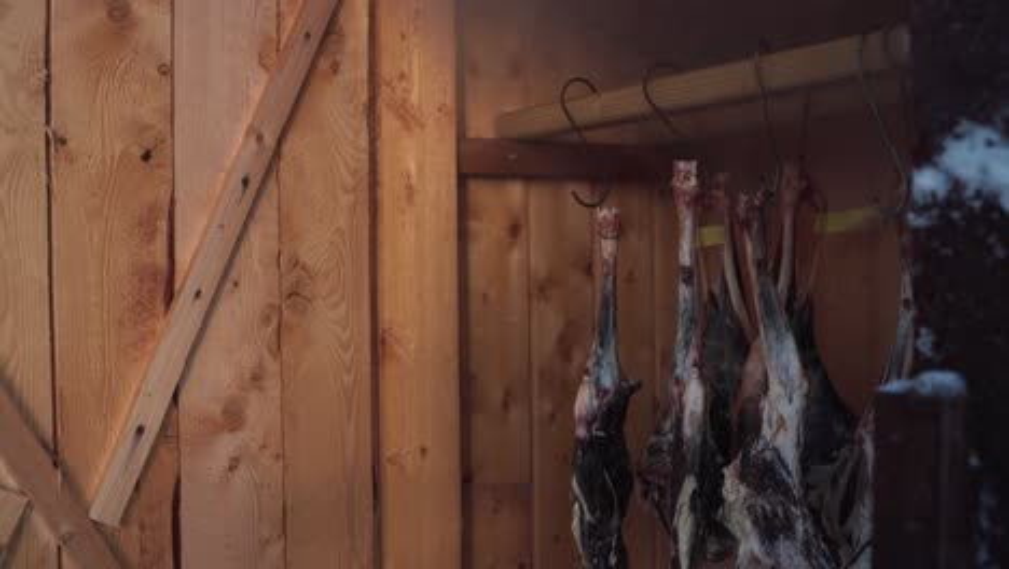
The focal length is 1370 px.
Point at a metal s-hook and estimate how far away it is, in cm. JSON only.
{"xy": [885, 132], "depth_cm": 188.6}
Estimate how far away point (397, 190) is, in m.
2.441
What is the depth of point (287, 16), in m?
2.320
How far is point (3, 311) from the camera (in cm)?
210.7
